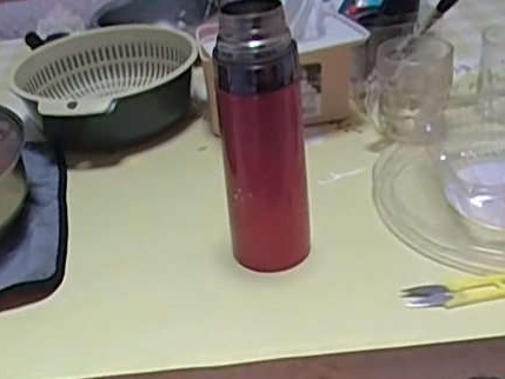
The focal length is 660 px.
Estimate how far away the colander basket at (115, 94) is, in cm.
80.8
